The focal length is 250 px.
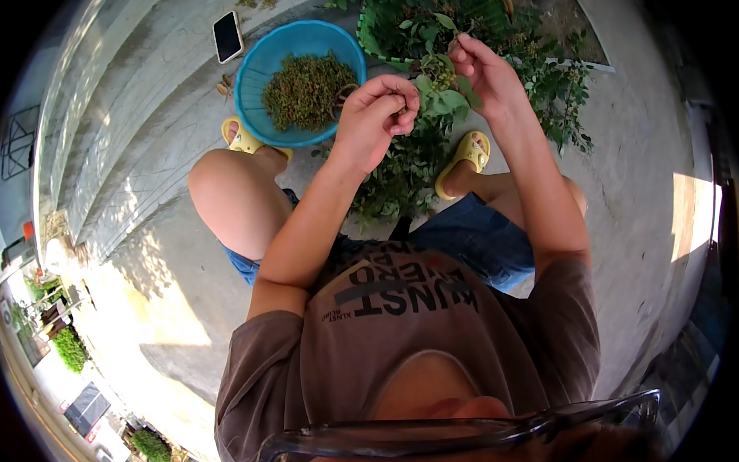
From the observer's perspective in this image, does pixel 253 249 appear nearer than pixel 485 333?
No

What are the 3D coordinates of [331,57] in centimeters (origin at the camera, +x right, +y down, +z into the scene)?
(-10.1, -48.3, 55.0)

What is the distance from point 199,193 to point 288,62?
1.636ft

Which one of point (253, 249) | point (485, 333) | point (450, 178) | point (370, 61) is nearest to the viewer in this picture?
point (485, 333)

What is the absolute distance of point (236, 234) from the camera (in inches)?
13.12

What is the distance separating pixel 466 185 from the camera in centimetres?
64.4

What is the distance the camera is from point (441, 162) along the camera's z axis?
2.423 ft

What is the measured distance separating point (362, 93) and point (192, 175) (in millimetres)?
257

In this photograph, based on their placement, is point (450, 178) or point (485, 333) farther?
point (450, 178)

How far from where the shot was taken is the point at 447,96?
25.3 cm

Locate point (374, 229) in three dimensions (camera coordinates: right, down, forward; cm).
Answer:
(1.8, -0.4, 85.4)

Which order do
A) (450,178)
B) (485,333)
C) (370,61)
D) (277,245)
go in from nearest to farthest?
(485,333) → (277,245) → (370,61) → (450,178)

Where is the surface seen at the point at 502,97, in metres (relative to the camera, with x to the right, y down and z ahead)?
(0.146, -0.148, 0.213)

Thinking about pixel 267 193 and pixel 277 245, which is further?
pixel 267 193

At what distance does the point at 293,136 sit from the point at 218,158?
342 millimetres

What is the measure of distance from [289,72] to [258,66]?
3.60 inches

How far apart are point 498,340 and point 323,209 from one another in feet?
0.82

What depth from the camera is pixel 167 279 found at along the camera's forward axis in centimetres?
109.0

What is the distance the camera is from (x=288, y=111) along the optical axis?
1.920ft

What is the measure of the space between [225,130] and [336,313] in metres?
0.65

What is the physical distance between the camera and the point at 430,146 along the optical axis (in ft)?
2.33

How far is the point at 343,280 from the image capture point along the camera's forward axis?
0.994ft

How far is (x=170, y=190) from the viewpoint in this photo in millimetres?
746
